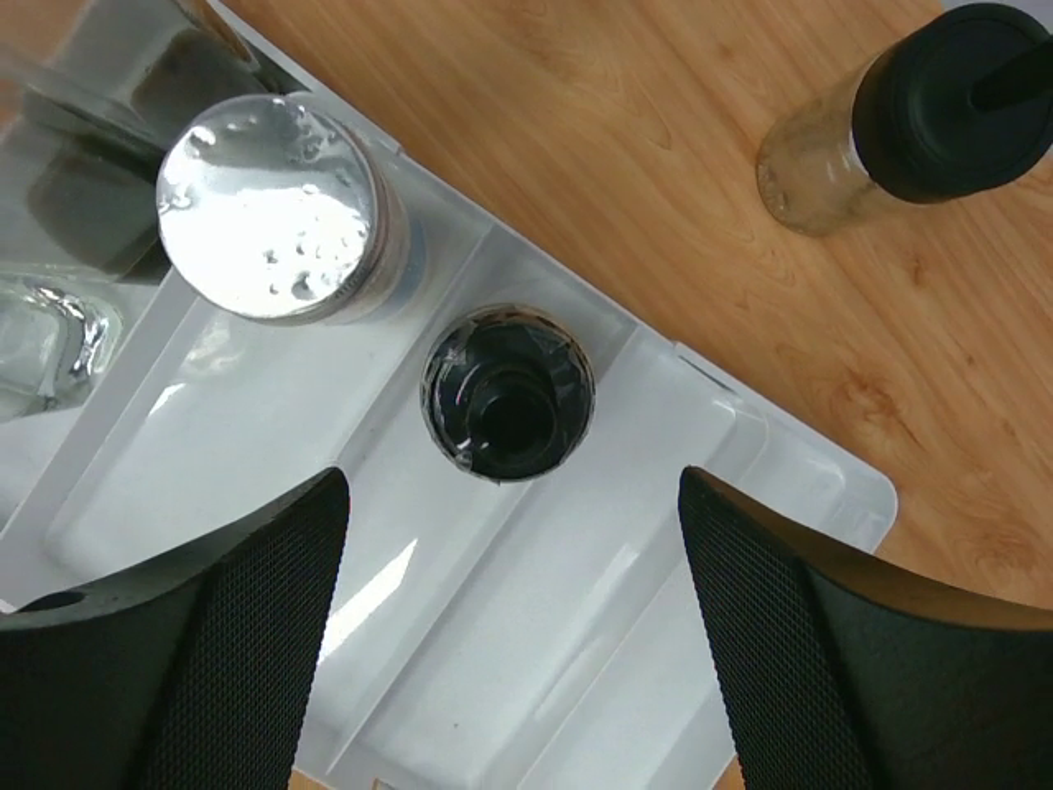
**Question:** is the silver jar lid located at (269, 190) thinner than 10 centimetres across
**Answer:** Yes

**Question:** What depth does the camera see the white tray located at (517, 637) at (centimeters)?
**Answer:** 33.4

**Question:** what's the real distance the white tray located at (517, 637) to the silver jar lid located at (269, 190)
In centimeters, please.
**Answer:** 25.8

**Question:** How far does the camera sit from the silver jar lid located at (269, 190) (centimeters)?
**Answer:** 15.9

